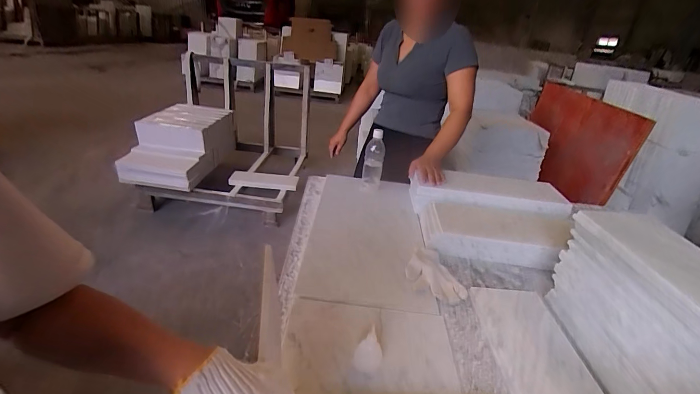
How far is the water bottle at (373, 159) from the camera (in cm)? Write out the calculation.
Opposite edges: (379, 128), (369, 190)
Real size: about 20.2 cm
Size in the image = sqrt((379 - 369)^2 + (190 - 128)^2) = 63 px
Focal length: about 340 px
Distance = focal length * real size / size in the image = 340 * 20.2 / 63 = 109.0 cm
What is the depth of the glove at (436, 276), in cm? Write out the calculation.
Opposite edges: (414, 249), (457, 304)
Real size: about 16.1 cm
Size in the image = sqrt((457 - 414)^2 + (304 - 249)^2) = 70 px
Distance = focal length * real size / size in the image = 340 * 16.1 / 70 = 78.2 cm
